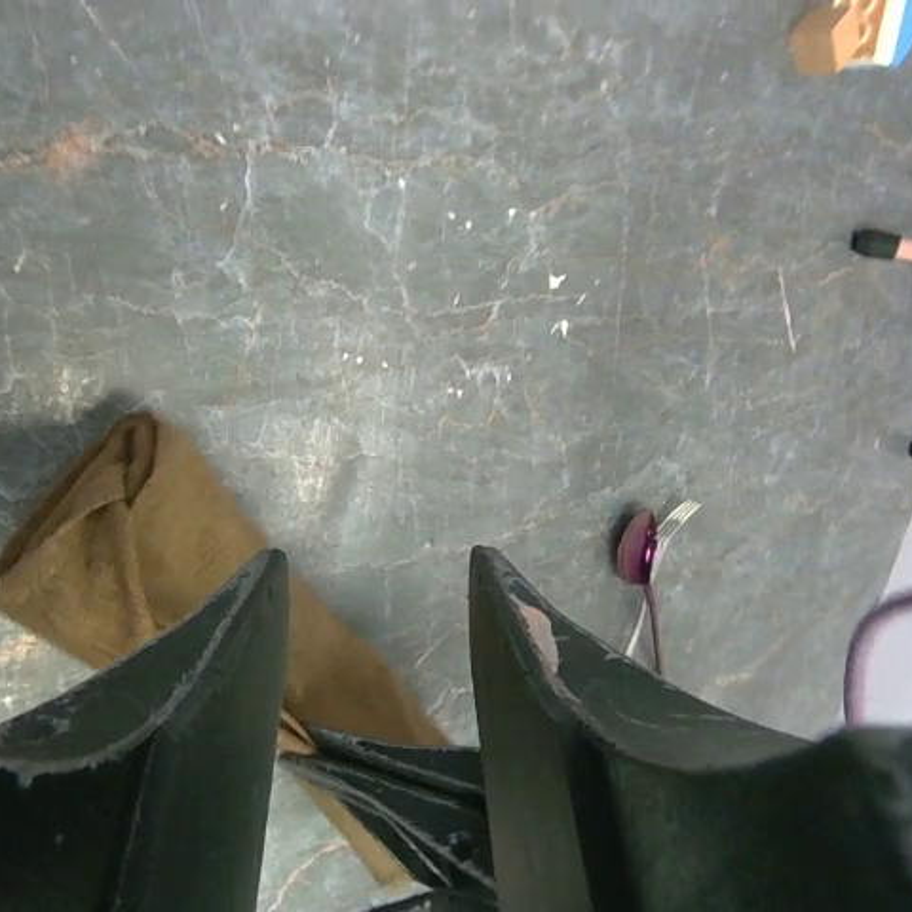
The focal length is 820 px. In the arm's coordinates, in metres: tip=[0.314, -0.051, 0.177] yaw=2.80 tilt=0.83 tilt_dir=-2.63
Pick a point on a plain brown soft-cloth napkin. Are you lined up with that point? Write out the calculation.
Plain brown soft-cloth napkin: at (139, 532)
Going straight down, the gripper lands at: (90, 401)
Gap right in the image ≈ 0.007 m
Gap up in the image ≈ -0.044 m
Image right, in the arm's axes = (cos(yaw), sin(yaw)) = (cos(2.80), sin(2.80)) = (-0.942, 0.335)
Image up, in the arm's axes = (-sin(yaw), cos(yaw)) = (-0.335, -0.942)
Move = gap right × image right + gap up × image up = 0.007 × (-0.942, 0.335) + (-0.044) × (-0.335, -0.942) = (0.008, 0.044) m
Goal = tip + move = (0.314, -0.051) + (0.008, 0.044) = (0.322, -0.007) m
Distance to move = √(0.008² + 0.044²) = 0.045 m
Lined up (within 0.02 m)? 0.045 ≥ 0.02, so no
